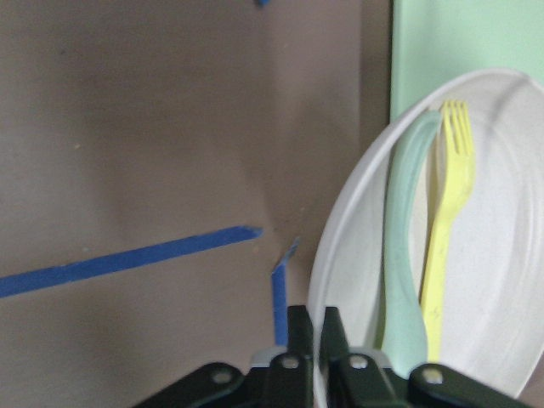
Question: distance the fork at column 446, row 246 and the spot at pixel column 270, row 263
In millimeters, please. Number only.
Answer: 102

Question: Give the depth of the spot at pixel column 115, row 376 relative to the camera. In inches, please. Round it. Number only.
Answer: 8

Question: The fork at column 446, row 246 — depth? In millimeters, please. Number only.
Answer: 221

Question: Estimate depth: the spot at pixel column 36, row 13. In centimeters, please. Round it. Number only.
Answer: 16

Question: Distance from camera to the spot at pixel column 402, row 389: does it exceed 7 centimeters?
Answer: Yes.

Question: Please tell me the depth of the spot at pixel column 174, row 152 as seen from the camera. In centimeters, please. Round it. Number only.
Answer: 20

